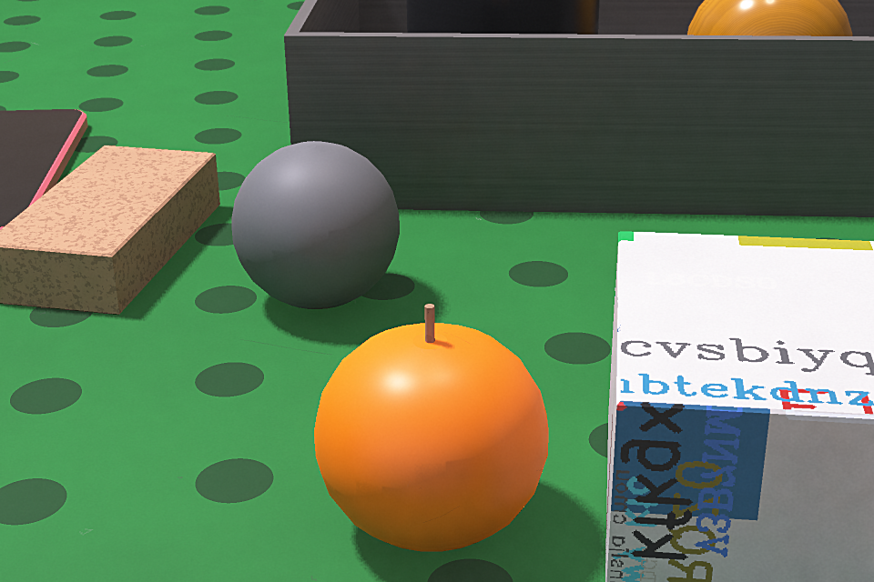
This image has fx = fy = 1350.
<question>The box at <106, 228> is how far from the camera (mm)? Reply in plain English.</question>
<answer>Depth: 496 mm.</answer>
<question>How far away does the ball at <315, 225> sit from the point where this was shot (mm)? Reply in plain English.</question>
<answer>Its depth is about 453 mm.</answer>
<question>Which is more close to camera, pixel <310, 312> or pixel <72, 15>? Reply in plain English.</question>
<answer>Pixel <310, 312>, by the look of it.</answer>
